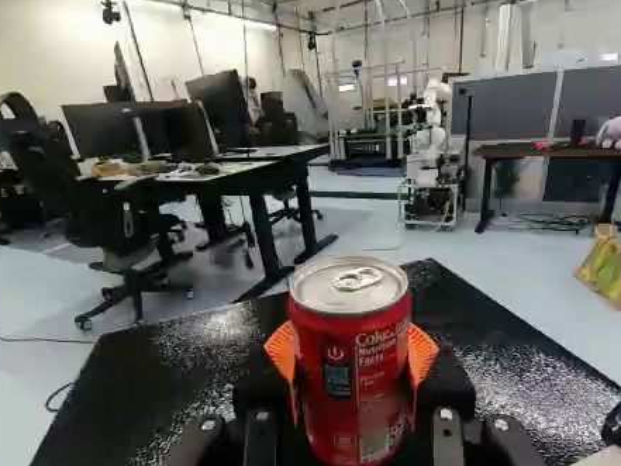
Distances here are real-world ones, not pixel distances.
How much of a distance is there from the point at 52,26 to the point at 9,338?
4895 mm

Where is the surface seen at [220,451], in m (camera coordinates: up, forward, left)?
(-0.077, 0.114, 0.032)

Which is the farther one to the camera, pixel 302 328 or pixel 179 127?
pixel 179 127

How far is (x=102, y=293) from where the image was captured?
250.0 cm

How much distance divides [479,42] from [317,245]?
6.20 metres

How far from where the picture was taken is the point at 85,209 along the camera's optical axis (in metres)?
1.83

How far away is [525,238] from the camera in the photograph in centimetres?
251.3

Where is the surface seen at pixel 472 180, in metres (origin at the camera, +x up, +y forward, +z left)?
(0.483, 3.065, -1.509)

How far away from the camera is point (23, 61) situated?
502.4cm

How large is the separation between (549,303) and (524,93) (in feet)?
6.54

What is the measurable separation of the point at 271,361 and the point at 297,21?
332.66 inches

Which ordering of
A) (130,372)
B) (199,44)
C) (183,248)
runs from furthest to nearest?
(199,44)
(183,248)
(130,372)

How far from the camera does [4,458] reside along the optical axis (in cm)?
121.6

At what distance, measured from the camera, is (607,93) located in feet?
8.16

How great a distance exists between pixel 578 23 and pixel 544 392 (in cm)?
859.5

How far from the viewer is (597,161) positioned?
8.223 ft

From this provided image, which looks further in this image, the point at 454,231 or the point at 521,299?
the point at 454,231

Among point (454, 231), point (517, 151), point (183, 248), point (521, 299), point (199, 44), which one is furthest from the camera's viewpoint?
point (199, 44)

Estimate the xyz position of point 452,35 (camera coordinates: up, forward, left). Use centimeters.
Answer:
(380.0, 678.7, -278.4)

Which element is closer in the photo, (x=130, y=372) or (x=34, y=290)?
(x=130, y=372)

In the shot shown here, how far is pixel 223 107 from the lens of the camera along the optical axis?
8.065 ft

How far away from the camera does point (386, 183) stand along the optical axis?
488.0cm

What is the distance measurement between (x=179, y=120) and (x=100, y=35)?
4.53 meters
